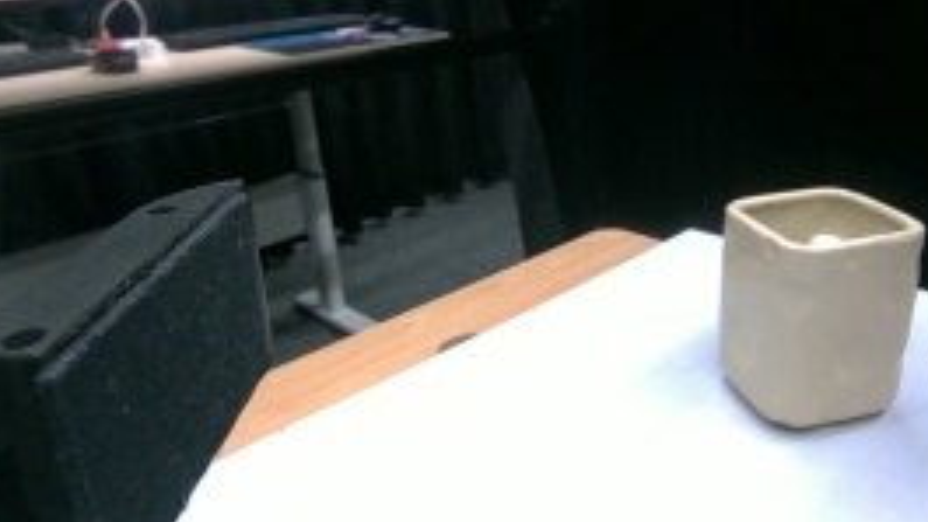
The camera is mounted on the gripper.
Input: Tell me the distance from the viewpoint to the cup.
Output: 37.0 cm
Input: Before I do anything, I need to know how wide the cup is.
Output: 9.8 cm
Input: Please tell me how long the cup is.
Output: 13.8 cm
